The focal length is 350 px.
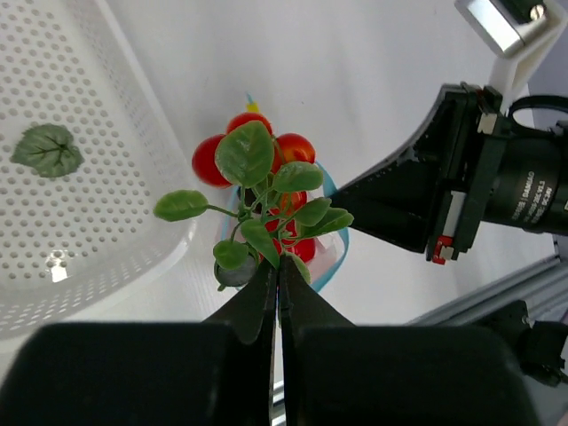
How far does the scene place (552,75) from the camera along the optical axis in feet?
2.29

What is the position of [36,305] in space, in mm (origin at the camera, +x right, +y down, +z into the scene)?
(-239, 86, 328)

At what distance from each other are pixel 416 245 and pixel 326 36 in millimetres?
379

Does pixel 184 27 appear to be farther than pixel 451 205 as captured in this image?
Yes

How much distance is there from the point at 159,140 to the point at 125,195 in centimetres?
8.7

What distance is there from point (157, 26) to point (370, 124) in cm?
31.2

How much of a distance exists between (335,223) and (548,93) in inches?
31.82

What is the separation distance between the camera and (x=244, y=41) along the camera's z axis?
44.0cm

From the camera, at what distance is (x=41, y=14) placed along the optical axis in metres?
0.35

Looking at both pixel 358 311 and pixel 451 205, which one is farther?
pixel 358 311

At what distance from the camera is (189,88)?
41.1cm

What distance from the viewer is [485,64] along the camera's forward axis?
2.053 ft

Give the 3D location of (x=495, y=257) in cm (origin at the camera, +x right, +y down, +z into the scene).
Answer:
(38.6, 7.6, 63.0)

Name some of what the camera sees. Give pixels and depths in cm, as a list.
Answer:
- toy food sprig [257,164]: 14.1 cm
- small green leaf [48,149]: 34.7 cm

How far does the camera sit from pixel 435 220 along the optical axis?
0.21m

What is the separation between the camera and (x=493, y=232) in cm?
62.7

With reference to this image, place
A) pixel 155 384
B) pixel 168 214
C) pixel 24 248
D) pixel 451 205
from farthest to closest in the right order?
1. pixel 24 248
2. pixel 451 205
3. pixel 168 214
4. pixel 155 384

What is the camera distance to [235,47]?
0.43m
